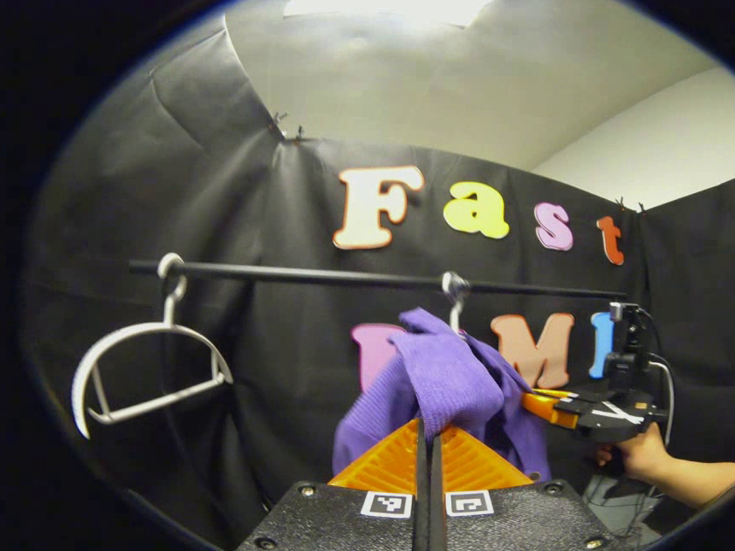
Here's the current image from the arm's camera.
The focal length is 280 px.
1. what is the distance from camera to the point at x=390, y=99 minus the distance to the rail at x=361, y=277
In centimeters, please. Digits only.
115.5
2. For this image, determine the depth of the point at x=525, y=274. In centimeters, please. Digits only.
72.4
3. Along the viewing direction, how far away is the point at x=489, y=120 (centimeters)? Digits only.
150.9
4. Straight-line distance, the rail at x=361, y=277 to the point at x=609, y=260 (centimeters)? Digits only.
99.8
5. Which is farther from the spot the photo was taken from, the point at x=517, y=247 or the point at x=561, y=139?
point at x=561, y=139
